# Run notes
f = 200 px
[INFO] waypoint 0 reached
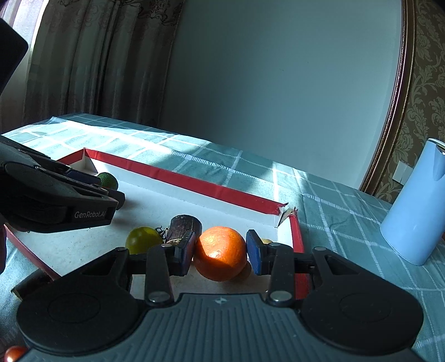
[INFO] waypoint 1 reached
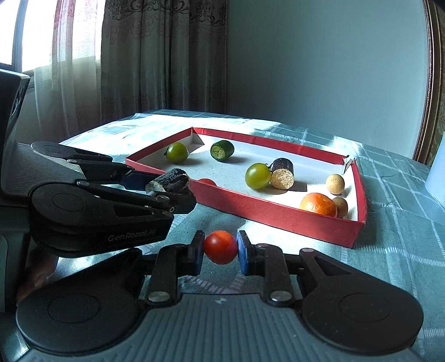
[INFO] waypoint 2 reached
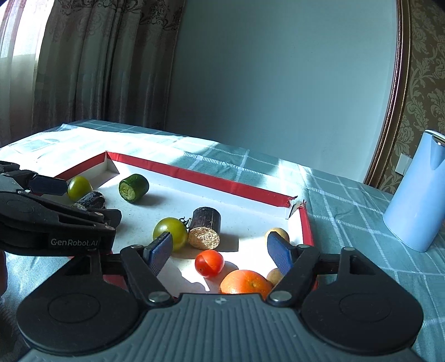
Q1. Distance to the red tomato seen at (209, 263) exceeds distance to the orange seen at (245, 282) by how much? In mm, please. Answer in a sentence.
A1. The red tomato seen at (209, 263) is farther by 29 mm.

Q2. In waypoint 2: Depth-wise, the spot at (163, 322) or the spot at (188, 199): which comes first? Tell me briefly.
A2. Closer: the spot at (163, 322)

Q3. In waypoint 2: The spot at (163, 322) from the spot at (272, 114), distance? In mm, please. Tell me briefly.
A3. Roughly 1081 mm in a straight line.

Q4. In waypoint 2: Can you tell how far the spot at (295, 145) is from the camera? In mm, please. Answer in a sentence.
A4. It's roughly 1005 mm from the lens.

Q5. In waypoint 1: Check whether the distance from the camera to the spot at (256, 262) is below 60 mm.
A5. no

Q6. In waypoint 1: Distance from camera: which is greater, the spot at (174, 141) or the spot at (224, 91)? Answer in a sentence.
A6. It would be the spot at (224, 91).

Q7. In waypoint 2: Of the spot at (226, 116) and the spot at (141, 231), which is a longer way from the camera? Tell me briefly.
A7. The spot at (226, 116), I'd say.

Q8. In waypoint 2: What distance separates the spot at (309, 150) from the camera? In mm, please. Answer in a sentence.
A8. That's 979 mm.

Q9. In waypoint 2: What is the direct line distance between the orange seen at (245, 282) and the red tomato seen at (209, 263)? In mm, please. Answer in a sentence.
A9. It's about 42 mm.

